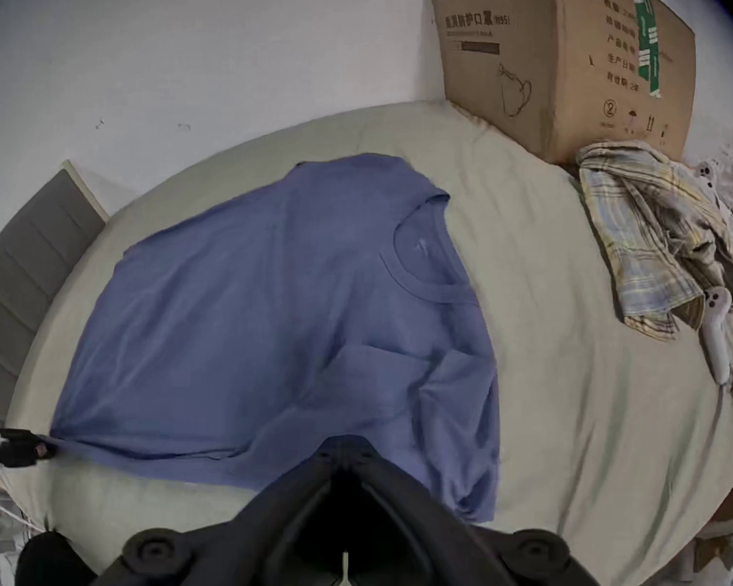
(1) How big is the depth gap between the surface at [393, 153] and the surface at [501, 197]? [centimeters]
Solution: 13.6
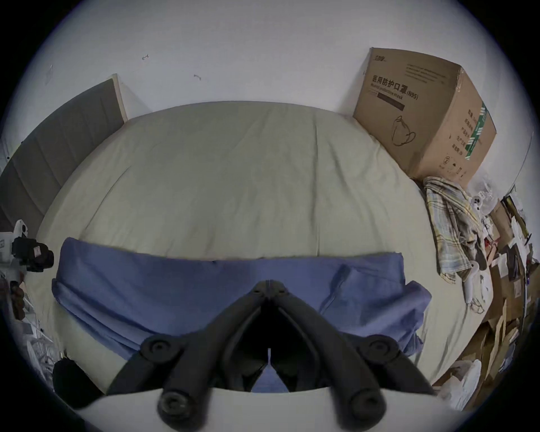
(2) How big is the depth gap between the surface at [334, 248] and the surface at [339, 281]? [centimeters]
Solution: 3.4
